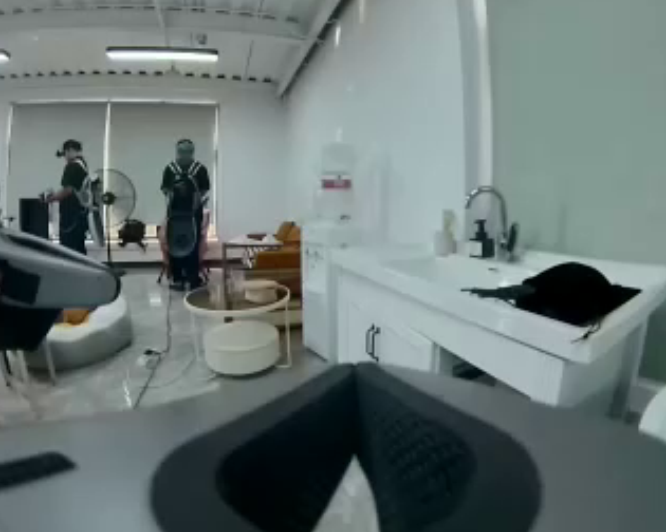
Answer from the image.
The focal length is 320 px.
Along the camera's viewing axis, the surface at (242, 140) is 14.0 ft out.
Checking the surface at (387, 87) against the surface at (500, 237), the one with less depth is the surface at (500, 237).
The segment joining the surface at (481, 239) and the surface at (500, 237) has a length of 0.3 ft.
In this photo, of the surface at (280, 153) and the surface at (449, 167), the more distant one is the surface at (280, 153).
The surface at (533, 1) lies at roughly 2.8 ft from the camera.
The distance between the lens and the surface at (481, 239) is 3.5 ft.
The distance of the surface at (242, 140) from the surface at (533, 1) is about 13.4 ft.
